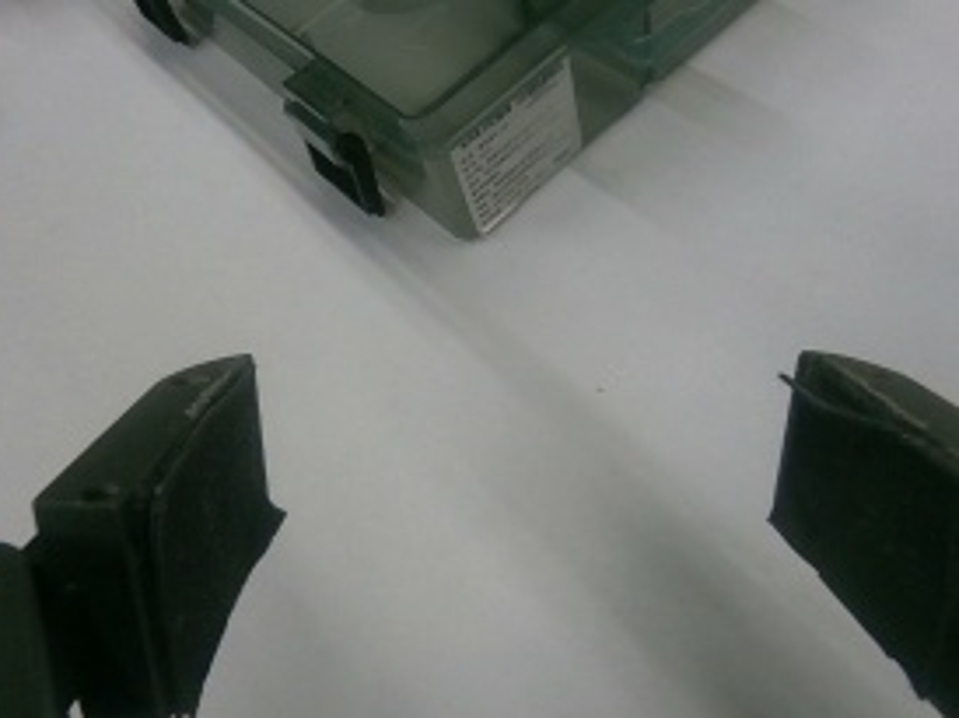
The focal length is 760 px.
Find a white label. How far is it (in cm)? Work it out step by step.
Position in the image: (523, 141)
Edge pixels: (466, 194), (573, 99)
Span in pixels = sqrt((573 - 466)**2 + (194 - 99)**2) = 143 px
True span ~ 3.4 cm
Depth = focal length * true span / span in pixels = 760 * 3.4 / 143 = 18.1 cm
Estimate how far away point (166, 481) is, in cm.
7.1
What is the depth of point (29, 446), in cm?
19.1
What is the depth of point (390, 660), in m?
0.14
